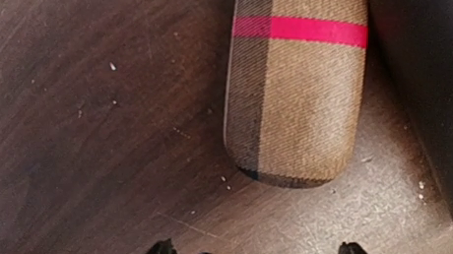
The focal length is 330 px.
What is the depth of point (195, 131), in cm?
18.2
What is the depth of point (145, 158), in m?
0.19
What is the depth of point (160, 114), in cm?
18.5
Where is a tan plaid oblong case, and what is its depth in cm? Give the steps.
Pixel: (299, 22)
Edges: (234, 23), (366, 35)
Apparent size = sqrt((366 - 234)^2 + (35 - 23)^2) = 133 px
Actual size ≈ 5.8 cm
Depth = focal length * actual size / apparent size = 330 * 5.8 / 133 = 14.4 cm
